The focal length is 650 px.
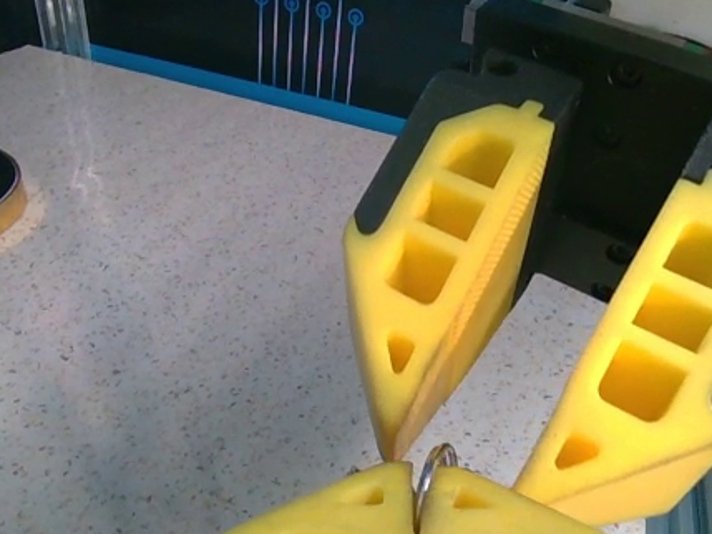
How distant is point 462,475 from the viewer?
0.085 meters

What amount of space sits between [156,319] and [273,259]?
0.311 feet

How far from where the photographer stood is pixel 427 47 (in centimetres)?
66.9

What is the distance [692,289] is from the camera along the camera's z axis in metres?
0.096

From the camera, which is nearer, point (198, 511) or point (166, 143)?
point (198, 511)

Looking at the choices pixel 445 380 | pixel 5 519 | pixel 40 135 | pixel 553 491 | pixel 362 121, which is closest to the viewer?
pixel 553 491

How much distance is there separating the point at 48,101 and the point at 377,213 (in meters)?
0.632

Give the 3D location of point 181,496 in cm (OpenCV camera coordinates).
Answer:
(-8.0, 10.6, 30.5)

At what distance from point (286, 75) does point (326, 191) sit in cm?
25.8

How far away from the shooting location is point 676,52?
0.118m

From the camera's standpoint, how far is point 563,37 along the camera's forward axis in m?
0.122

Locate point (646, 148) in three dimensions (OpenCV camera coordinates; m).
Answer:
(0.059, -0.024, 0.127)

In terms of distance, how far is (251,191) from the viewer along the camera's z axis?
54.0 cm

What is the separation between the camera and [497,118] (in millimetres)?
115

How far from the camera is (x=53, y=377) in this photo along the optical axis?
359mm

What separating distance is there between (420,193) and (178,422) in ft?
0.875

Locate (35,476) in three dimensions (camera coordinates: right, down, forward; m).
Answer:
(-0.147, 0.097, 0.308)

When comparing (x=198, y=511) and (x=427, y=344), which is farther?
(x=198, y=511)

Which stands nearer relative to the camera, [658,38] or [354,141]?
[658,38]

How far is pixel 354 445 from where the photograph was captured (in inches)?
13.22

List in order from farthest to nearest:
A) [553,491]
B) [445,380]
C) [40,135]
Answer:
[40,135]
[445,380]
[553,491]

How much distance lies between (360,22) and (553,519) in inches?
26.59

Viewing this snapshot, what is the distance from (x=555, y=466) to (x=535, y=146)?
0.054 metres
